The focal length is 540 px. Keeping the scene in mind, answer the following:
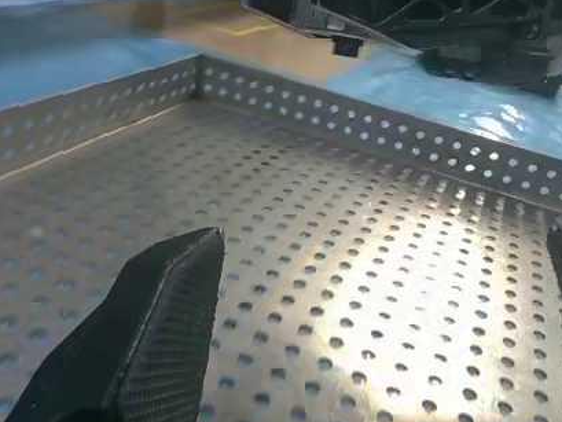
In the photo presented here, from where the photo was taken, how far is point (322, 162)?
0.40 meters

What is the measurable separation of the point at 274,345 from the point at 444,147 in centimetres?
25.1

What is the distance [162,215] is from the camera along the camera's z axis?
0.997 feet

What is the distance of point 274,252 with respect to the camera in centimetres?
28.9

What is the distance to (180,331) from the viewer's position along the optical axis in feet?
0.26

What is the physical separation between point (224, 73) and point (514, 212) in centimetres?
26.3

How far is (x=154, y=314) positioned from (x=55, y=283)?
191 mm

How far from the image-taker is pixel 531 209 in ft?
1.26

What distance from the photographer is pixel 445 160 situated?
0.41 metres

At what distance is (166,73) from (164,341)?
386 mm

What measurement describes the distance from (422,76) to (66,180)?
1.712 feet

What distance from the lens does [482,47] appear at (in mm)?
169

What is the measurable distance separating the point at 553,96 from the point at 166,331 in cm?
90.5

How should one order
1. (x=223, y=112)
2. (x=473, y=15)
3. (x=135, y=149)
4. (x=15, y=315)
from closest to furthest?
(x=473, y=15) → (x=15, y=315) → (x=135, y=149) → (x=223, y=112)

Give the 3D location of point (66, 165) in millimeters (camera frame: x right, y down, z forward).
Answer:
(-129, -28, 337)

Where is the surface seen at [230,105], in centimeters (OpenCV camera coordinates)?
(-4.3, -9.2, 47.2)

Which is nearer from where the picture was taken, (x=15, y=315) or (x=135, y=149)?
(x=15, y=315)

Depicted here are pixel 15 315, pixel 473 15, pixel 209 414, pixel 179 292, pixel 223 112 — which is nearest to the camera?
pixel 179 292

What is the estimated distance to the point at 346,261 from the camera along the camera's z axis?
292 mm

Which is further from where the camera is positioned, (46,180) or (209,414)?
(46,180)

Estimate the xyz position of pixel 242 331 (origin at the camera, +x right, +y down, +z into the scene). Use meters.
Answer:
(-0.016, 0.051, 0.232)

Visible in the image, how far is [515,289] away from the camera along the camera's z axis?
0.29 meters
